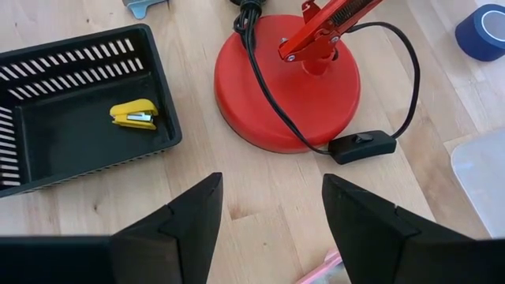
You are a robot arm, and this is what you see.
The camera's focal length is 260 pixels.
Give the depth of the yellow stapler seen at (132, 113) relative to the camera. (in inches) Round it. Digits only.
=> 9
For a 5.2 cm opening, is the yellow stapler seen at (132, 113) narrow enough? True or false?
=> true
